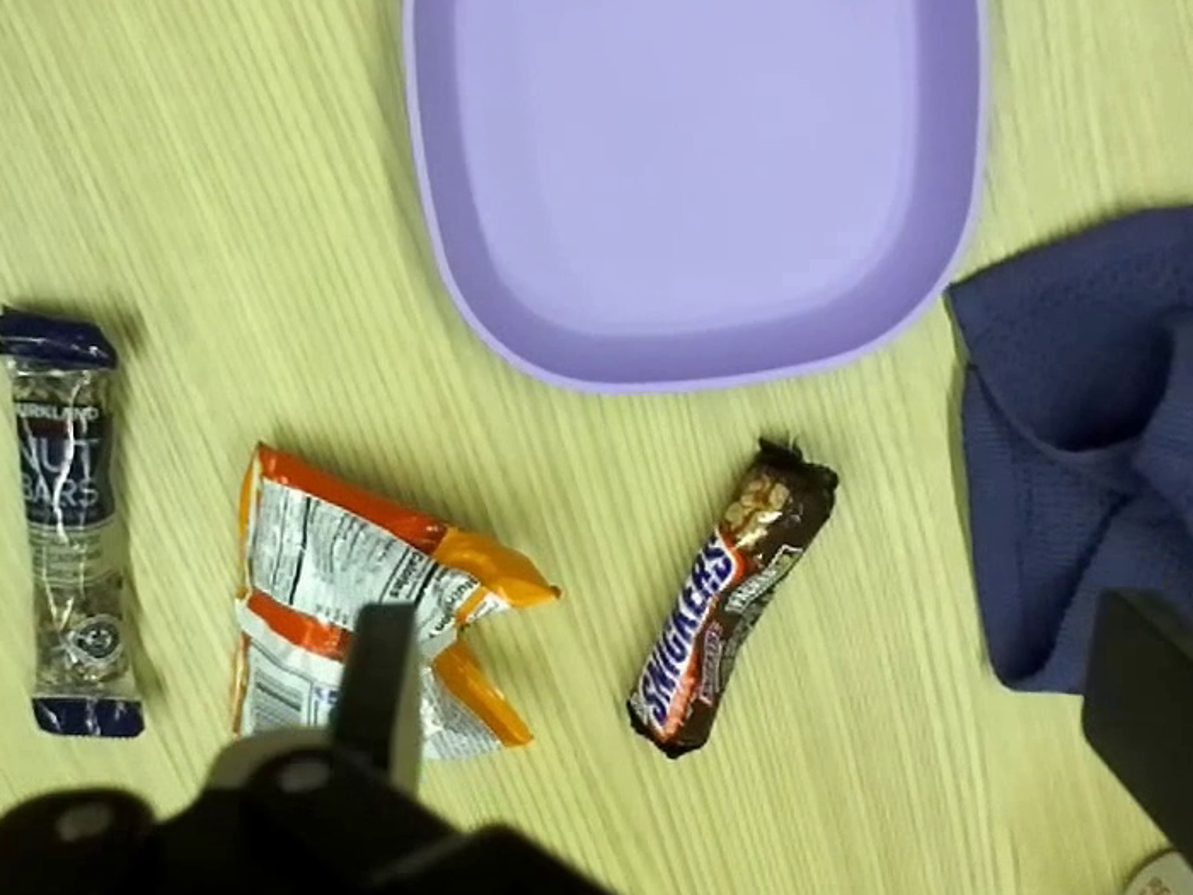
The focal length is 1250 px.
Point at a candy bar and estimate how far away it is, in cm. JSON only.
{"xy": [726, 602], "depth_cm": 45.1}
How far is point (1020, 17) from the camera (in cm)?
41.9
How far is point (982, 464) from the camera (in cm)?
46.0
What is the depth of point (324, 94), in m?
0.43
